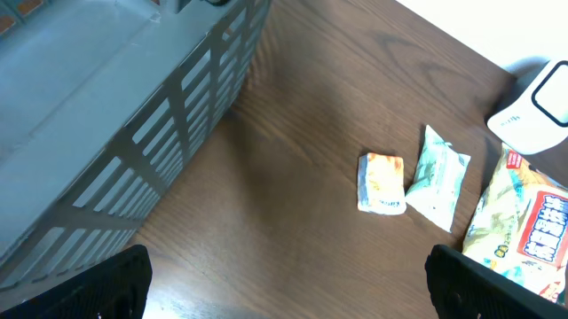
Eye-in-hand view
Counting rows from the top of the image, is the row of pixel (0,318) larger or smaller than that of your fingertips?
The row number is larger for pixel (0,318).
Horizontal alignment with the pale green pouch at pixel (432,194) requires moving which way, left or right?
Should be right.
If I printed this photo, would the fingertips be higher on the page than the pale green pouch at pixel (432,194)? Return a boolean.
False.
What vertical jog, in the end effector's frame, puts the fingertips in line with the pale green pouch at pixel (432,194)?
It's 0.127 m down in the gripper's frame.
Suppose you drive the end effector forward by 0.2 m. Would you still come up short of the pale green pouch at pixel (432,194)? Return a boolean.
true
